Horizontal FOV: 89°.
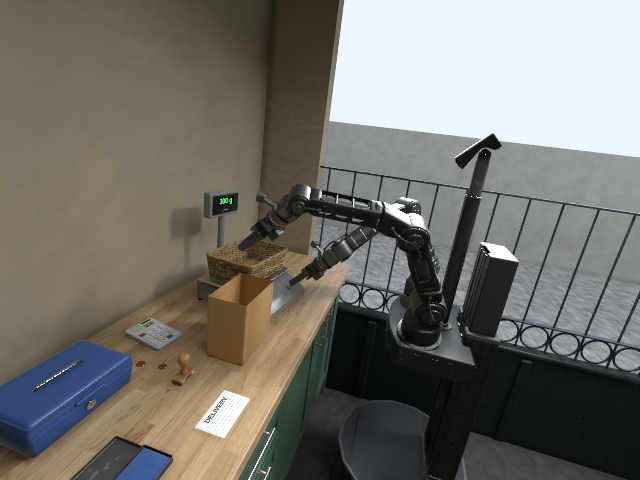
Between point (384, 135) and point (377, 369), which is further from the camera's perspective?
point (384, 135)

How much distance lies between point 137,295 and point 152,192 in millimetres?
370

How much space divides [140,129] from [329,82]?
102.7 cm

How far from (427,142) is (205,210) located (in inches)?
199.47

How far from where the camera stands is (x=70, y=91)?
812mm

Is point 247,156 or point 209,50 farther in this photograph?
point 247,156

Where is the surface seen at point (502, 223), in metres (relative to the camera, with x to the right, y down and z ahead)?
(3.077, -0.278, 5.529)

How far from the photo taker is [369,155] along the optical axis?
19.127 ft

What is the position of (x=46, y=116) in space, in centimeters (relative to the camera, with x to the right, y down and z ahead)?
(-64.3, -29.0, 77.1)

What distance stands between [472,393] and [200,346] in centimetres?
101.5

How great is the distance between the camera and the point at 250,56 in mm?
1579

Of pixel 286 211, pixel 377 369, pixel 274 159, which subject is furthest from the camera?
pixel 377 369

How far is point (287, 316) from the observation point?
126.2 cm

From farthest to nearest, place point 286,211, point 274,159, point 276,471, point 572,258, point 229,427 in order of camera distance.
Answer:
point 572,258
point 274,159
point 276,471
point 286,211
point 229,427

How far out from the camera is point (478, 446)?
1898 mm

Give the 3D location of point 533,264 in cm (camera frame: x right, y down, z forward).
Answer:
(362.0, 41.5, 556.0)

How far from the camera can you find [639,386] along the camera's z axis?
1670 millimetres

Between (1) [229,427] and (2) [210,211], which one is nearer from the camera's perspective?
(1) [229,427]

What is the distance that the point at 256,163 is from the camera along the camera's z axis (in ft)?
6.10

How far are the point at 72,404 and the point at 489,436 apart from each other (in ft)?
7.10

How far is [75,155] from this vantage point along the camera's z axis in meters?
0.85

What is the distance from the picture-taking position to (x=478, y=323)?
1.19 m

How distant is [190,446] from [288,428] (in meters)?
0.71
